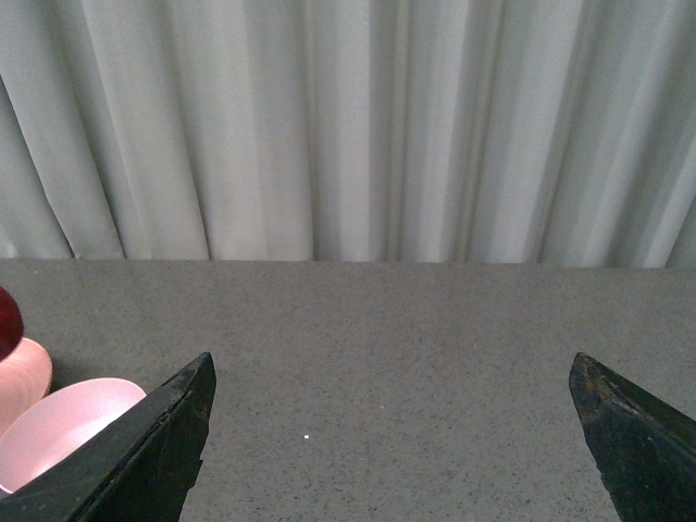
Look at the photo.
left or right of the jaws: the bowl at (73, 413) The answer is left.
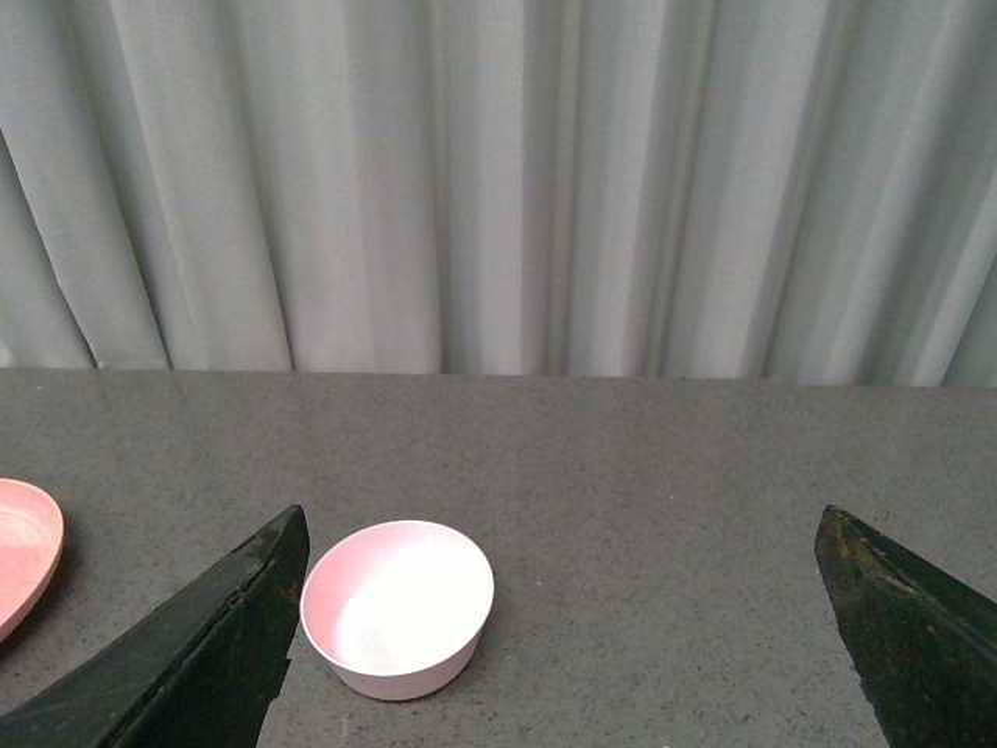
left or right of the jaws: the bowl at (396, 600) The answer is left.
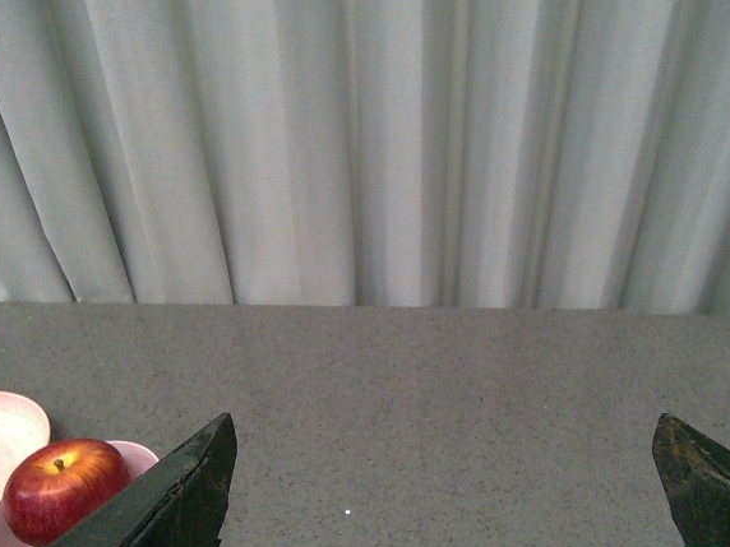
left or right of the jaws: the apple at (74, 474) The answer is left.
